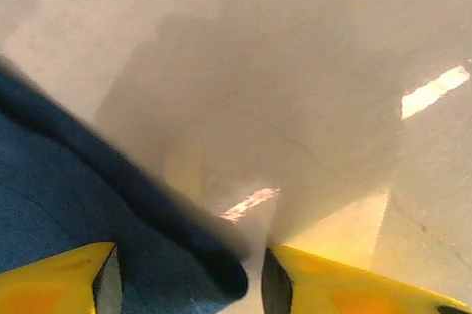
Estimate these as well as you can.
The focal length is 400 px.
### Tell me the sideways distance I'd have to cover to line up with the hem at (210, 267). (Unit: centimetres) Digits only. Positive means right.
0.4

